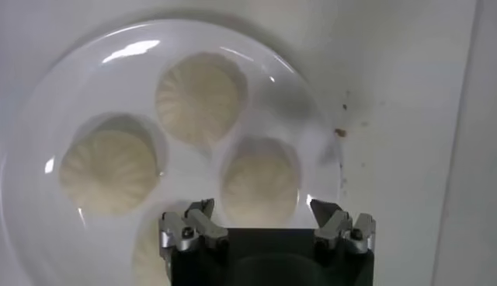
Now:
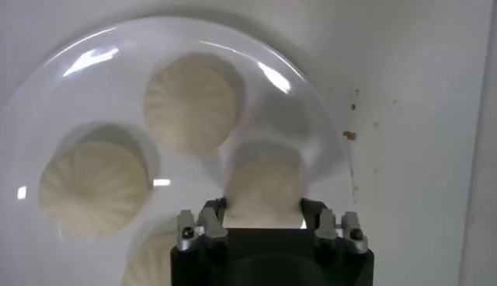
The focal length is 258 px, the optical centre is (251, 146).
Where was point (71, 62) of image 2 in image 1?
[89, 59]
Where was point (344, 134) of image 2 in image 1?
[335, 131]
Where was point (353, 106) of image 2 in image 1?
[345, 106]
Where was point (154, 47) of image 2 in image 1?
[166, 47]
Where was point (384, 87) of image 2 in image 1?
[375, 89]
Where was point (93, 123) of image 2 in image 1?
[109, 113]
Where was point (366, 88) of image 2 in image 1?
[358, 90]
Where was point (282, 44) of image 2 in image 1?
[282, 47]
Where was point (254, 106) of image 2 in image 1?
[254, 103]
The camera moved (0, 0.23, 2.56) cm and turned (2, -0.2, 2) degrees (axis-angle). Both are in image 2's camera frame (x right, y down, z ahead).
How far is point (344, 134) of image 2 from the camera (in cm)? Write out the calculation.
Same point in image 1: (335, 131)
Lens distortion: small
Corrected for the turn = (335, 131) rotated by (-2, 0.2, -2) degrees = (335, 137)
Parallax in x = 335 - 344 = -9 px, too small to triangulate
Depth: about 26.3 cm
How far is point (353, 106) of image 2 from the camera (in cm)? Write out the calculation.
Same point in image 1: (345, 106)
Lens distortion: small
Corrected for the turn = (345, 106) rotated by (-2, 0.2, -2) degrees = (344, 112)
Parallax in x = 344 - 353 = -9 px, too small to triangulate
Depth: about 26.3 cm
